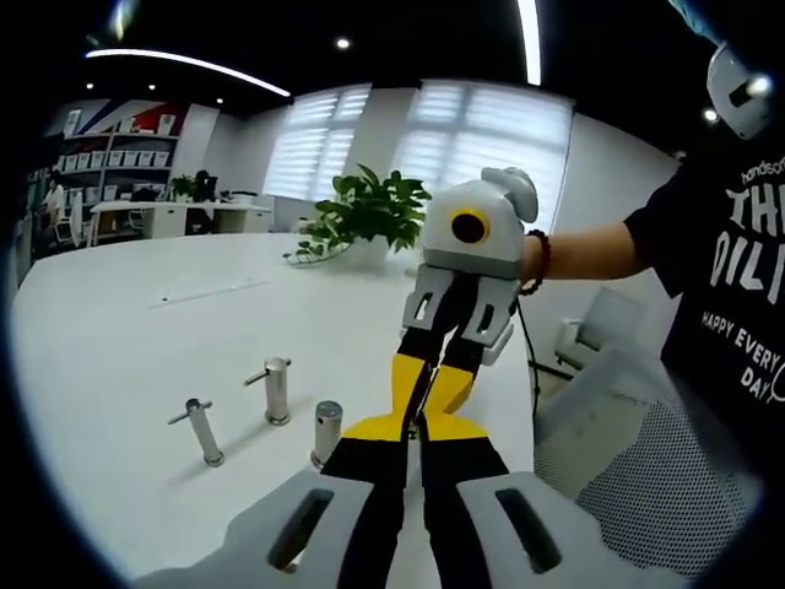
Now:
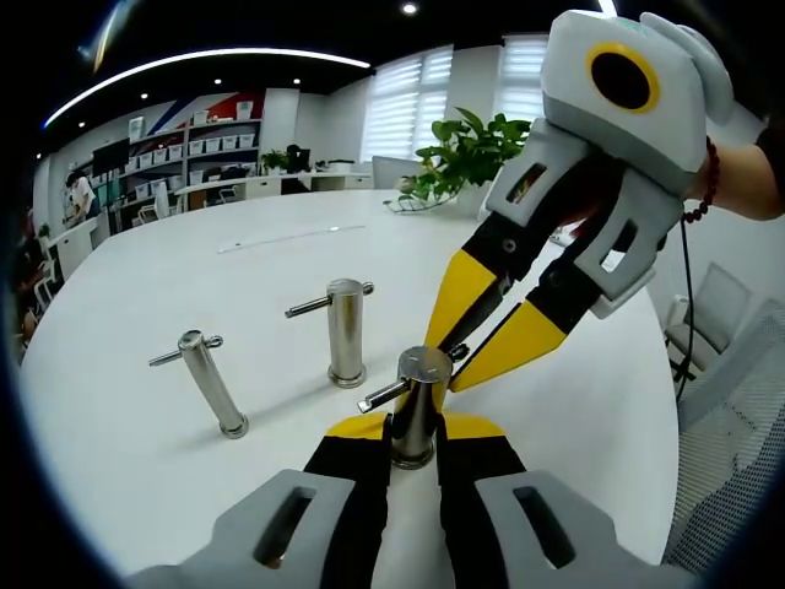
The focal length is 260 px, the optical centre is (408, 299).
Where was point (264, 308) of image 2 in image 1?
[205, 367]
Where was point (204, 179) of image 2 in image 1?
[116, 196]
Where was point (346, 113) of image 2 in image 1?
[258, 141]
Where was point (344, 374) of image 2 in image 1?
[277, 416]
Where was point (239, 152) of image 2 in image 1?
[152, 171]
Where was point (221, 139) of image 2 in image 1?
[139, 153]
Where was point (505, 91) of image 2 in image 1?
[412, 133]
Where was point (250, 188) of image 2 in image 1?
[158, 215]
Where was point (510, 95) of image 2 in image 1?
[416, 137]
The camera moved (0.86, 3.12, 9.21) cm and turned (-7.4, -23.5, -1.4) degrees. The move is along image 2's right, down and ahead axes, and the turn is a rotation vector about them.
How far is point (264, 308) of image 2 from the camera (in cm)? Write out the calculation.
Same point in image 1: (205, 367)
Lens distortion: too large to triangulate
Depth ≈ 21.5 cm
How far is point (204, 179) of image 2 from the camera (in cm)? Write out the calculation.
Same point in image 1: (116, 196)
Lens distortion: too large to triangulate
Depth ≈ 320.4 cm
